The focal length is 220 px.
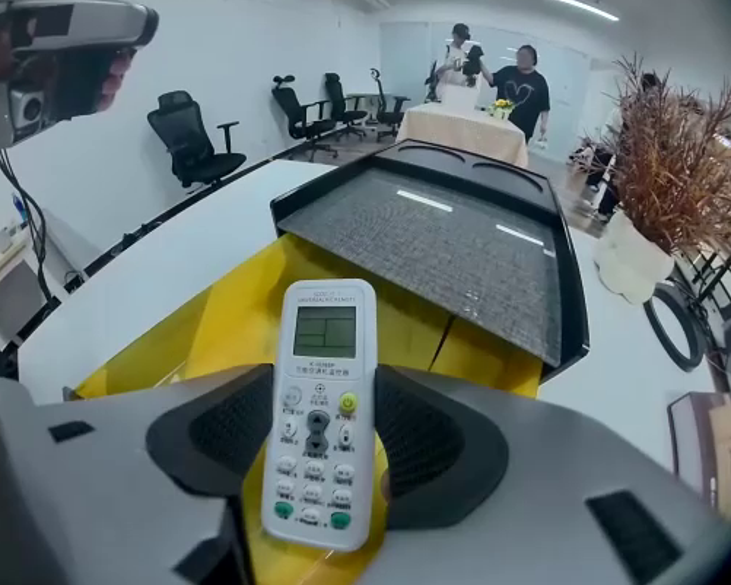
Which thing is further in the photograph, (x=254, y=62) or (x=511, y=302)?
(x=254, y=62)

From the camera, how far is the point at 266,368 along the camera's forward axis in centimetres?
9.0

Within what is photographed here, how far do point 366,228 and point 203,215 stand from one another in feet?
0.940

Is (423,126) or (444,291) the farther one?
(423,126)

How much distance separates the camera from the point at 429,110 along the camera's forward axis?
1.357 metres

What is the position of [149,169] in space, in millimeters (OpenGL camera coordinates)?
(-1977, 1102, -1244)

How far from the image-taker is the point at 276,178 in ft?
1.175

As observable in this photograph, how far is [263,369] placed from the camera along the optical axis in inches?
3.44

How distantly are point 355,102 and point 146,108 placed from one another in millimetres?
3683

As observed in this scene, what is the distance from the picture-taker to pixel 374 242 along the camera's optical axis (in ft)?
0.476

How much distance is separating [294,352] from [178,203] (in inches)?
104.63

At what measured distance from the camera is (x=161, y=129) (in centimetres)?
103.0

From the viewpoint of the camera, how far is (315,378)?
94 mm

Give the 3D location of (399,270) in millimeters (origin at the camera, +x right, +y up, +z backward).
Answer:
(20, 13, -130)

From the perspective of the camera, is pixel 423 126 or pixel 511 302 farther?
pixel 423 126

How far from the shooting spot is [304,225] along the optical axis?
15.4 centimetres

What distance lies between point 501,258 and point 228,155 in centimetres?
238.0
